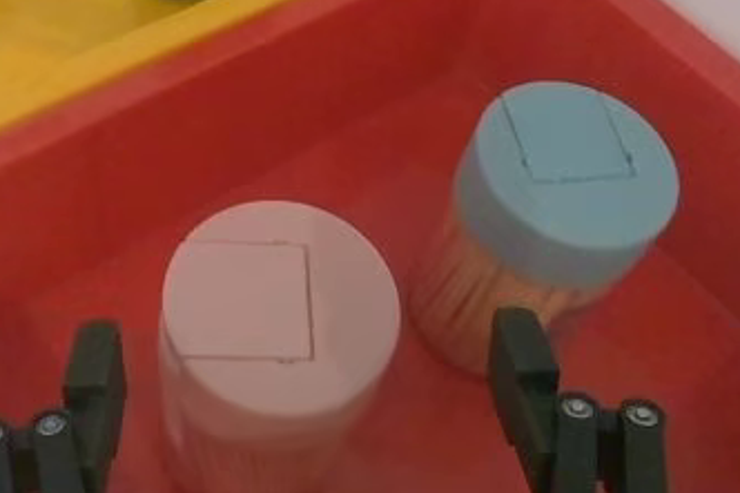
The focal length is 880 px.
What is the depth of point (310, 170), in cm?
29.0
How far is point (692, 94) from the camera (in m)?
0.25
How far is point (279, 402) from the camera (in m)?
0.16
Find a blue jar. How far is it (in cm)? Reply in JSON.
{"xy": [567, 172], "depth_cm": 19.9}
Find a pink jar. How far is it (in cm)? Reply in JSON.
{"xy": [277, 308], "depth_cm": 17.4}
